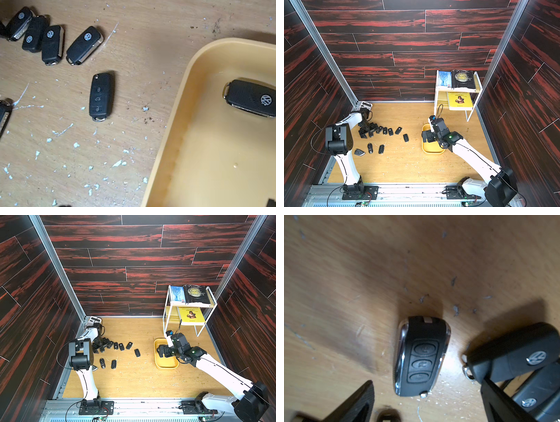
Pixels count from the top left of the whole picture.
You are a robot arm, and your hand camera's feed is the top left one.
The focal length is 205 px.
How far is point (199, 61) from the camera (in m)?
0.244
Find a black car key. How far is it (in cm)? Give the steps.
Position in the image: (254, 97)
Endpoints: (248, 112), (257, 83)
Apparent size = √((257 - 248)² + (112 - 83)²) = 30 px
Actual size ≈ 3.6 cm
Distance from the camera = focal length · actual size / apparent size = 205 · 3.6 / 30 = 24.6 cm
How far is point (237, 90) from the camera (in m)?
0.260
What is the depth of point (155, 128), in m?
0.290
